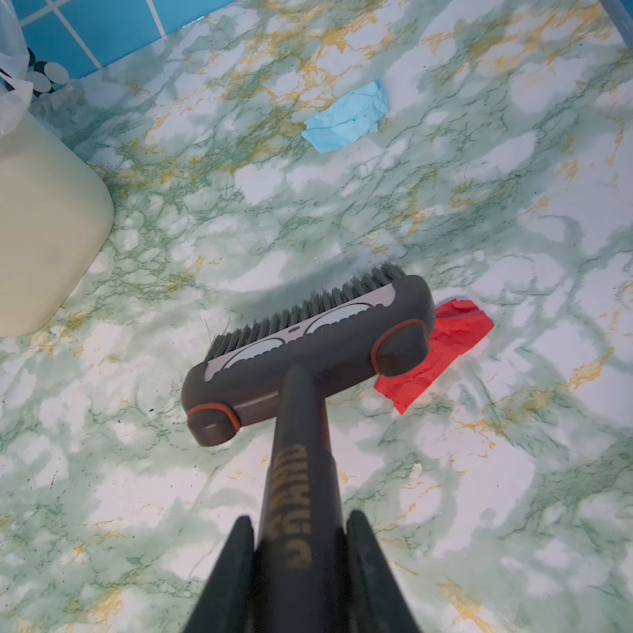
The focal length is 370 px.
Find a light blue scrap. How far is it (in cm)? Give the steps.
Location: (349, 118)
Edges: (309, 141), (386, 99)
Apparent span = sqrt((386 - 309)**2 + (141 - 99)**2) = 88 px
Actual span ~ 7.3 cm
Depth = focal length * actual span / apparent span = 370 * 7.3 / 88 = 30.7 cm
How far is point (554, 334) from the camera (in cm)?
25.7
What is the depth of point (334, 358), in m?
0.165
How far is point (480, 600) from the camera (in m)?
0.232
